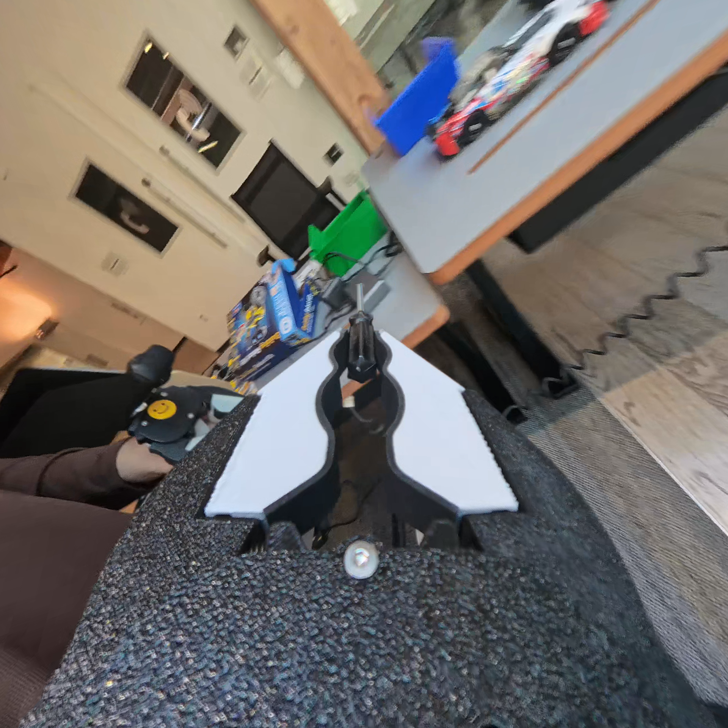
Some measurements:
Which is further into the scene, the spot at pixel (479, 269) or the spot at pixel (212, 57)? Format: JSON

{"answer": "spot at pixel (212, 57)"}

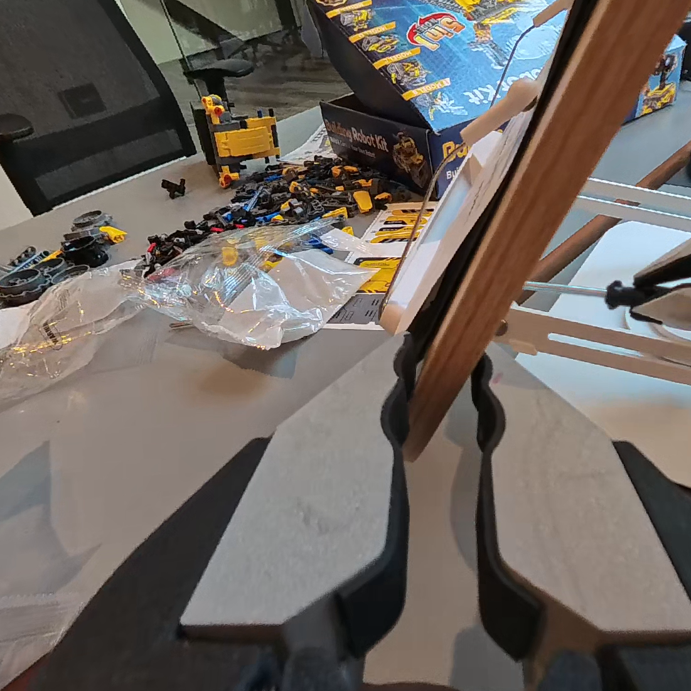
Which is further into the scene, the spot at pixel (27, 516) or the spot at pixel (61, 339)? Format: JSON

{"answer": "spot at pixel (61, 339)"}

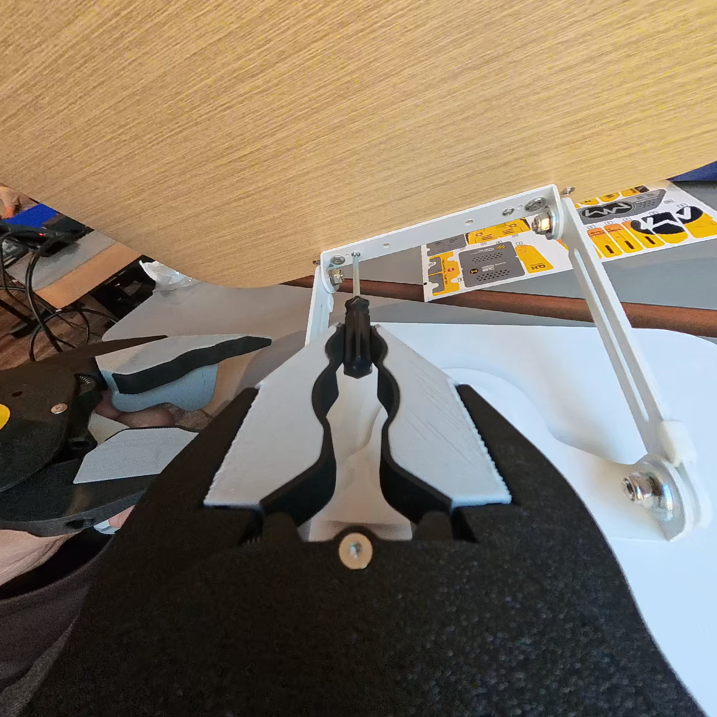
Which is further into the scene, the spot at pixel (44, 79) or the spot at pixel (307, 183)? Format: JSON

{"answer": "spot at pixel (307, 183)"}

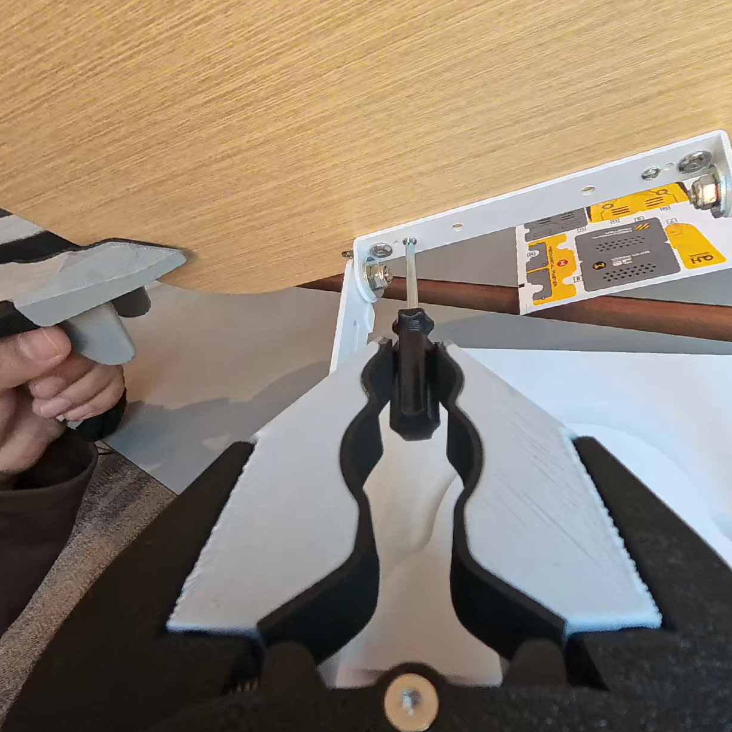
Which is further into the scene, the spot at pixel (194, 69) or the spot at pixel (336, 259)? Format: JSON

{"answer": "spot at pixel (336, 259)"}

